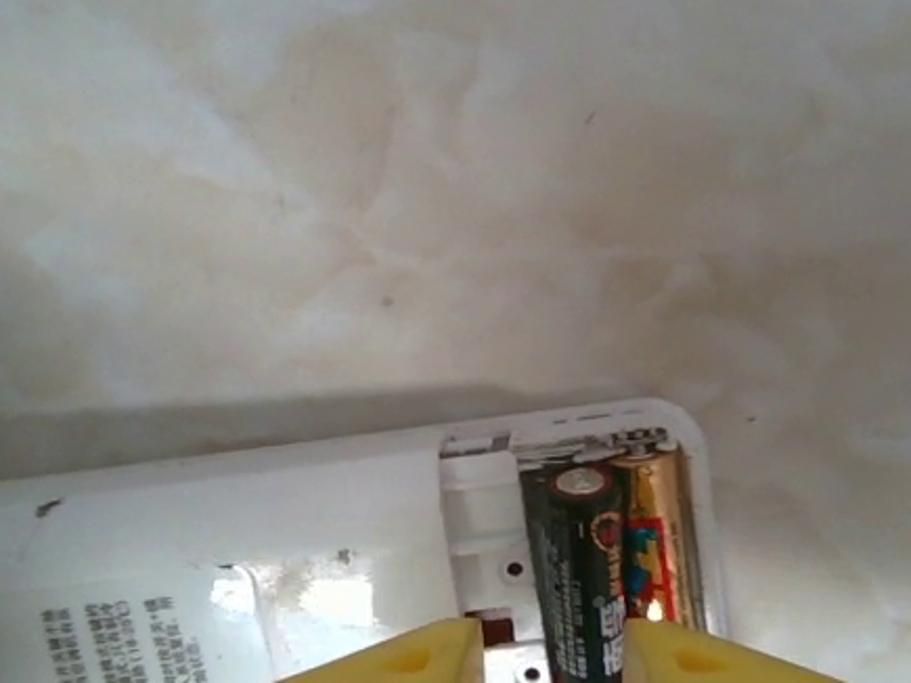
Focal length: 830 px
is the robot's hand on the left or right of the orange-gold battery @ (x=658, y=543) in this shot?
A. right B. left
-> B
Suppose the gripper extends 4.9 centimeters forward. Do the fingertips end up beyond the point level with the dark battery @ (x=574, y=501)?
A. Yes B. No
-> A
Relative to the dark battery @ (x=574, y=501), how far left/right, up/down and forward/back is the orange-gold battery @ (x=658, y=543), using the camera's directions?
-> 1 centimeter right, 1 centimeter down and 0 centimeters forward
